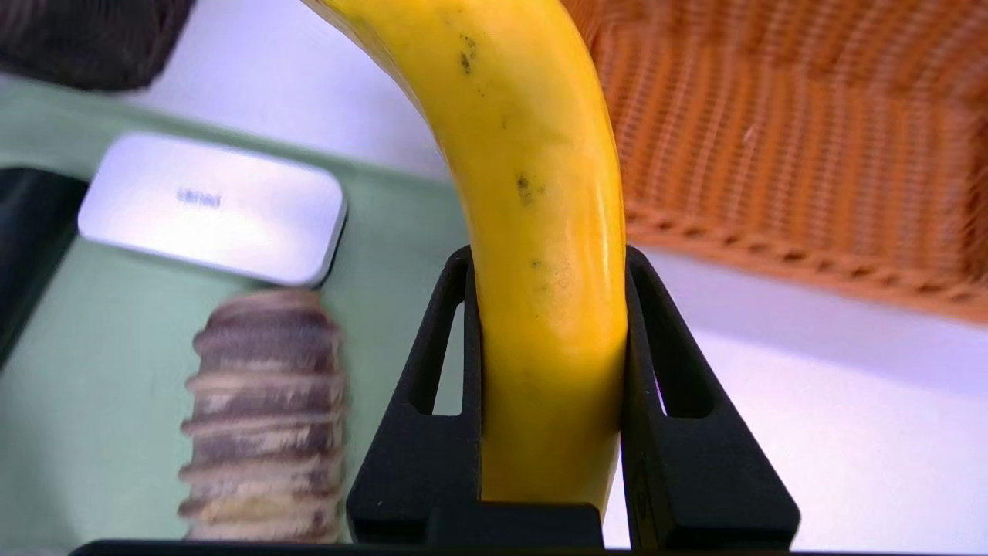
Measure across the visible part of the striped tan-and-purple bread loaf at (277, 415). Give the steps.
True size ≈ 6.5 cm
Edge pixels: (193, 412), (343, 418)
Size in the image = √((343 - 193)² + (418 - 412)²) = 150 px
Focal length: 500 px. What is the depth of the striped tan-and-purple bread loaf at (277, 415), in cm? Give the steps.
Depth = focal length × true size / size in the image = 500 × 6.5 / 150 = 21.7 cm
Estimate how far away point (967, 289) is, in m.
0.254
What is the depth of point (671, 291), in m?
0.266
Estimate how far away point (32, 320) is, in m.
0.259
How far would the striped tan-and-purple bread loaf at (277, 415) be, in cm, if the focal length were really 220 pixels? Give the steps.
Depth = focal length × true size / size in the image = 220 × 6.5 / 150 = 9.5 cm
